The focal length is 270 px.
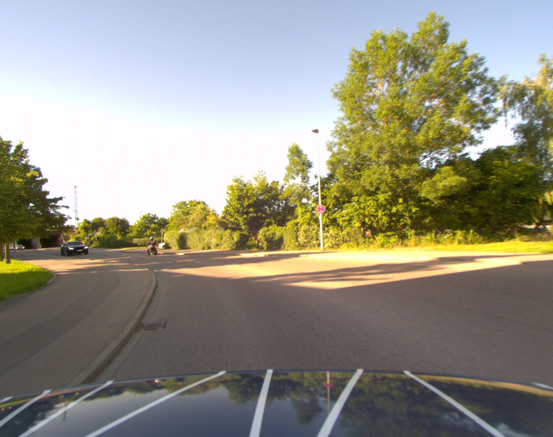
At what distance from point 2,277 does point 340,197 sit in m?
18.7

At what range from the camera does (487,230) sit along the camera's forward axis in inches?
728

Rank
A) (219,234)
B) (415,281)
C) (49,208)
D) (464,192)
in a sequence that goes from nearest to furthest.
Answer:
1. (415,281)
2. (464,192)
3. (49,208)
4. (219,234)

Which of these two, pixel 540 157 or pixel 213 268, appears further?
pixel 540 157

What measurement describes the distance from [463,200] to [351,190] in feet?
25.7

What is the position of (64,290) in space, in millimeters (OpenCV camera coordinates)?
(-6840, 2340, 8307)

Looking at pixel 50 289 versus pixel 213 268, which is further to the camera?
pixel 213 268

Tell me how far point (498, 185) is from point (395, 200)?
6970 millimetres

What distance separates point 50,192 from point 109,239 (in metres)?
37.2

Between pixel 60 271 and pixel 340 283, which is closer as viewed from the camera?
pixel 340 283

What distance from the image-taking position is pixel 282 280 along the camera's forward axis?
30.1 ft

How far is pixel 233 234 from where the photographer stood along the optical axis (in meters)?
26.5

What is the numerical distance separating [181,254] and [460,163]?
74.6 feet

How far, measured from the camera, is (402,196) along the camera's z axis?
1792 centimetres

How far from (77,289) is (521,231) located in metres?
25.1

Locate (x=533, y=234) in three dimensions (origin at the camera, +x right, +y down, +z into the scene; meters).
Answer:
(17.43, 1.15, 18.40)

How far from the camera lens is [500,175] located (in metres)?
16.6

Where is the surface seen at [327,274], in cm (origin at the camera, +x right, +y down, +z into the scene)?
(190, 210, 978)

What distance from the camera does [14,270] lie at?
516 inches

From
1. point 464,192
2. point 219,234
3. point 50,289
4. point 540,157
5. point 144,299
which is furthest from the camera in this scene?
point 219,234

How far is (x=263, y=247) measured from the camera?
75.3 feet

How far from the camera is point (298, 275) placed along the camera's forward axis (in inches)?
396

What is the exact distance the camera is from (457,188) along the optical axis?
14.9m
